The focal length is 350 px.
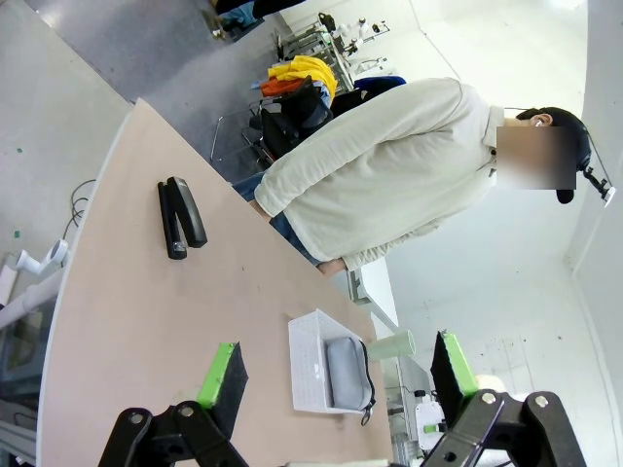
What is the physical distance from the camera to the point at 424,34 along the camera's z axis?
144.56 inches

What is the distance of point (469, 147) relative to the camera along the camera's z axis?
78.6 cm

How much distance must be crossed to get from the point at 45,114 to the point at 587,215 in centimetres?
361.6

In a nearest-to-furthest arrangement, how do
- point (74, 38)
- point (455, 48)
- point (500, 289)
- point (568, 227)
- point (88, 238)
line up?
point (88, 238) → point (74, 38) → point (568, 227) → point (500, 289) → point (455, 48)

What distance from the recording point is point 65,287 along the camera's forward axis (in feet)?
1.03

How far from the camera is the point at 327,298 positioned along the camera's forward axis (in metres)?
1.00

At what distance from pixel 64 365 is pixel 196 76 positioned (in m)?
2.51

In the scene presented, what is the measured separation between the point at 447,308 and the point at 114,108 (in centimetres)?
308.5

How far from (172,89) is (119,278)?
79.91 inches

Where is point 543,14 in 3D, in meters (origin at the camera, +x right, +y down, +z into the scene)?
(2.599, -2.516, 2.737)

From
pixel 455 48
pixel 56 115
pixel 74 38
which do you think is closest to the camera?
pixel 56 115

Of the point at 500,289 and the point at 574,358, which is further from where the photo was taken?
the point at 500,289

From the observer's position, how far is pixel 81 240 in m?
0.35

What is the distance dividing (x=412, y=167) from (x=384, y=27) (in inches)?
151.66

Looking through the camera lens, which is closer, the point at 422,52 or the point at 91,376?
the point at 91,376

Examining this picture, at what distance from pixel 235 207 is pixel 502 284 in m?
3.02

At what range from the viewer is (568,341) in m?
2.34

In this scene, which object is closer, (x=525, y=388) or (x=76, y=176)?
(x=76, y=176)

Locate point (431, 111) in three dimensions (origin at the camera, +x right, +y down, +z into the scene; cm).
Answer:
(27.3, -28.9, 73.4)

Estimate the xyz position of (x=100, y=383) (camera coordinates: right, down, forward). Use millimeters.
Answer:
(-228, 157, 313)

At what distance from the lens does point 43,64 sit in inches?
44.23

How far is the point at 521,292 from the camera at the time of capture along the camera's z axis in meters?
2.82

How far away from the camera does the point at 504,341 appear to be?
2679 millimetres
